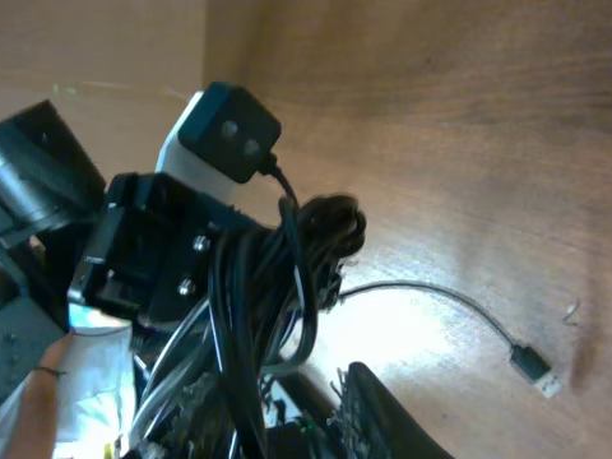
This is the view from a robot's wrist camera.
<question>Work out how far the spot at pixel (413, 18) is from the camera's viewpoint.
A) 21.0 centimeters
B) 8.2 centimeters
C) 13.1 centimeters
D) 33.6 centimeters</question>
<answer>D)</answer>
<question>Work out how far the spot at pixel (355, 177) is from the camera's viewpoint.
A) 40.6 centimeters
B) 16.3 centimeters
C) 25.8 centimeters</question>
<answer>A)</answer>
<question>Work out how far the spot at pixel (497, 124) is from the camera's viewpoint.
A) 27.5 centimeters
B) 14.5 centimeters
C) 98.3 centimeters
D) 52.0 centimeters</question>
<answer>A)</answer>
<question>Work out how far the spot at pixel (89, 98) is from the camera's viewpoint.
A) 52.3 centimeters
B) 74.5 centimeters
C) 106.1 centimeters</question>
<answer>B)</answer>
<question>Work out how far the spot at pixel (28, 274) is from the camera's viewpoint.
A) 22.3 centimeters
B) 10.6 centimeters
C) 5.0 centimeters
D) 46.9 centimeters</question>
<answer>A)</answer>
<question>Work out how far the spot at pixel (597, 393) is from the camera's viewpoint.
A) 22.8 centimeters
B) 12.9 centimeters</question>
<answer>A)</answer>
